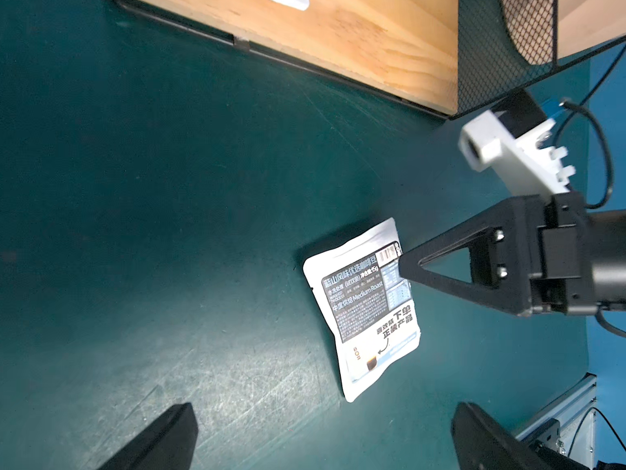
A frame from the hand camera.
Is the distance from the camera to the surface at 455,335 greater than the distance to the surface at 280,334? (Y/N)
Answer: Y
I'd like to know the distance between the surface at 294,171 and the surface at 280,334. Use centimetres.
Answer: 11.1
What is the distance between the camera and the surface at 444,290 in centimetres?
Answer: 17.9
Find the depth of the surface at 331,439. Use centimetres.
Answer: 21.8
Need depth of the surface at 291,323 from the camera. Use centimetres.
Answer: 20.1
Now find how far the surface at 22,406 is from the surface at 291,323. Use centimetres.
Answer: 14.2
